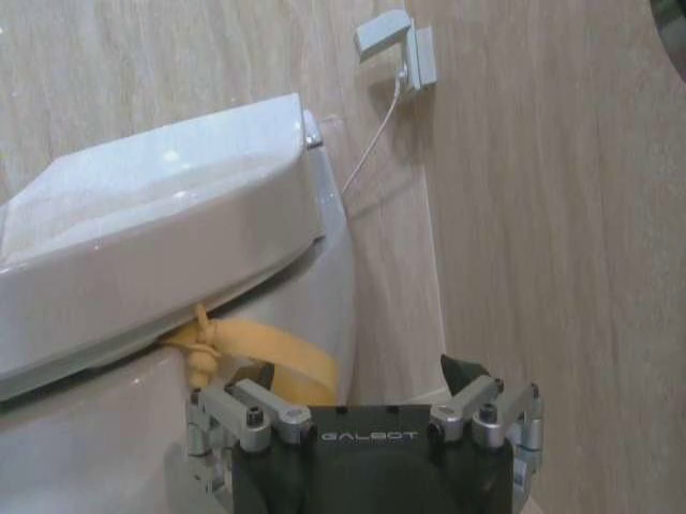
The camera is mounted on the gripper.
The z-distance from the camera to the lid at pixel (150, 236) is 20.0cm.
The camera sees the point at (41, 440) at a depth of 18.3cm.
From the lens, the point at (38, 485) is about 18.1cm away.
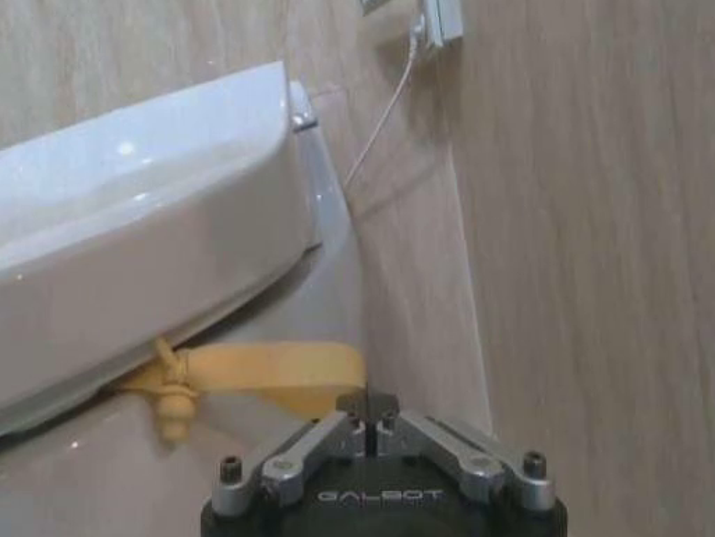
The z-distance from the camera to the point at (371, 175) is 85.8cm.
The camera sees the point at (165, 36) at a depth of 81.7cm.
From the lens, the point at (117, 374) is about 21.6cm away.
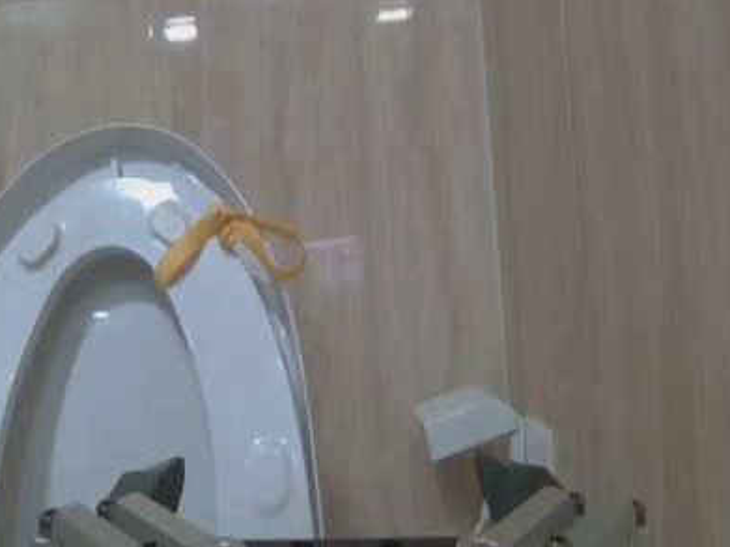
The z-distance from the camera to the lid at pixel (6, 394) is 51.1cm.
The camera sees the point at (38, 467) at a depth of 53.6cm.
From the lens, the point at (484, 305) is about 89.4cm away.
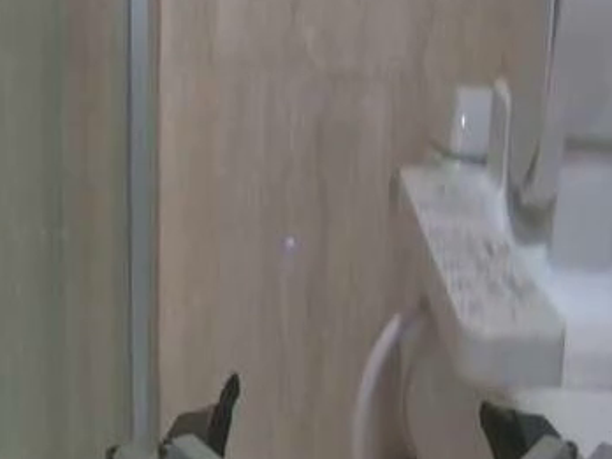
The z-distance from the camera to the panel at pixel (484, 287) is 36.1cm.
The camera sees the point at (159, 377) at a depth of 81.2cm.
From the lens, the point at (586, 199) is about 46.3cm away.
